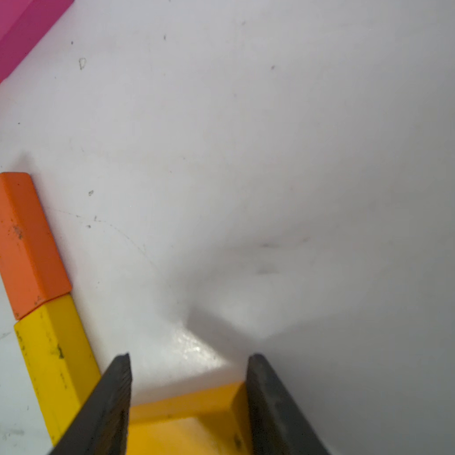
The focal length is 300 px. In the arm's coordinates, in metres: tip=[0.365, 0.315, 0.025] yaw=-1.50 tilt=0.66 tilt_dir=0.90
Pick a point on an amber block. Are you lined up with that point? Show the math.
Amber block: at (186, 439)
Going straight down, the gripper lands at: (205, 358)
Error right in the image ≈ 0.001 m
Error up in the image ≈ -0.016 m
Image right, in the arm's axes = (cos(yaw), sin(yaw)) = (cos(-1.50), sin(-1.50)) = (0.071, -0.997)
Image up, in the arm's axes = (-sin(yaw), cos(yaw)) = (0.997, 0.071)
Move = error right * image right + error up * image up = 0.001 * (0.071, -0.997) + (-0.016) * (0.997, 0.071) = (-0.016, -0.002) m
Goal = tip + move = (0.365, 0.315) + (-0.016, -0.002) = (0.349, 0.313) m
Distance to move = sqrt((-0.016)^2 + (-0.002)^2) = 0.016 m
Lined up (within 0.02 m)? 0.016 < 0.02, so yes
